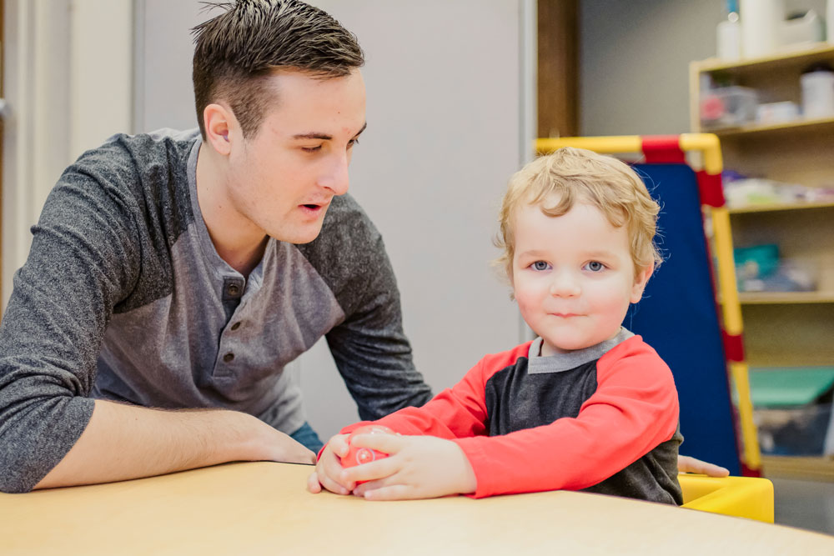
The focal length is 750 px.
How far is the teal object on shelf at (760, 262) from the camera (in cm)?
301.2
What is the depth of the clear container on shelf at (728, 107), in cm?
303.9
